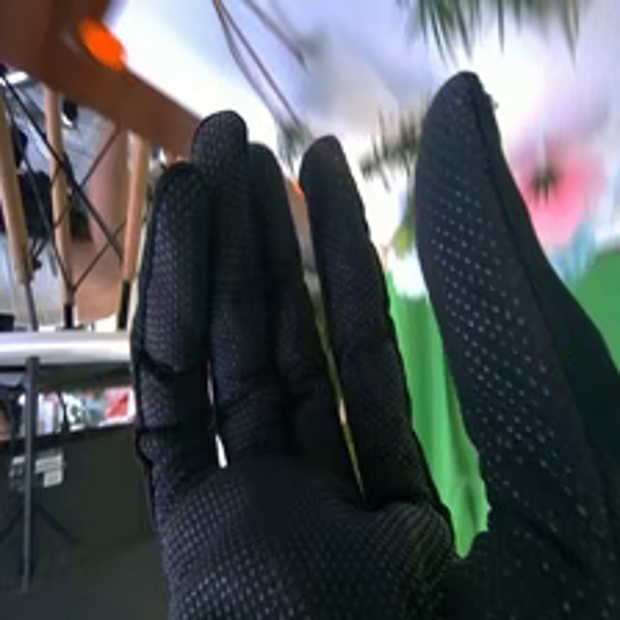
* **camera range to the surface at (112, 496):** 65.2 cm.
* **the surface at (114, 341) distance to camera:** 56.8 cm.
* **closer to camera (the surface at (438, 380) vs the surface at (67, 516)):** The surface at (67, 516).
